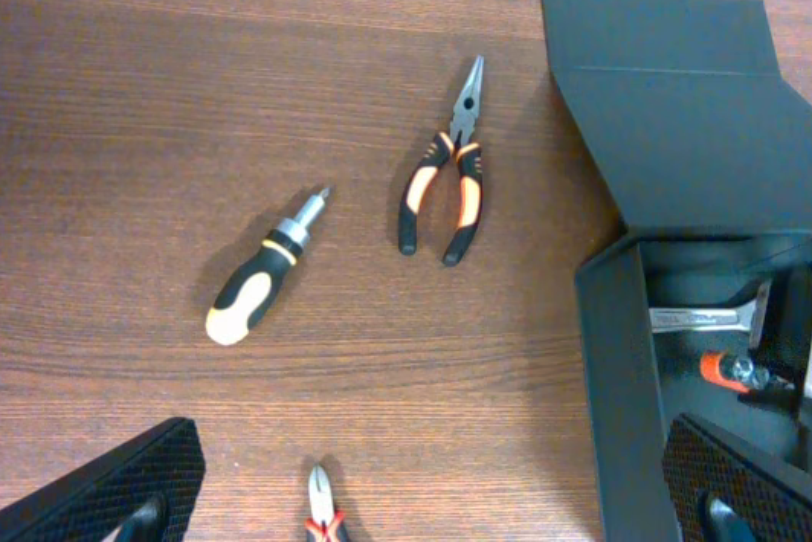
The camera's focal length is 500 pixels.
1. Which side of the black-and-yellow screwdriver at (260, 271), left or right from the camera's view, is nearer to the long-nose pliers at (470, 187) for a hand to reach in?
right
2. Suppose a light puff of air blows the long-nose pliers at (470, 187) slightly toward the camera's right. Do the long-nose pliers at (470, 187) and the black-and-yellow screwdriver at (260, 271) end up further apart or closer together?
further apart
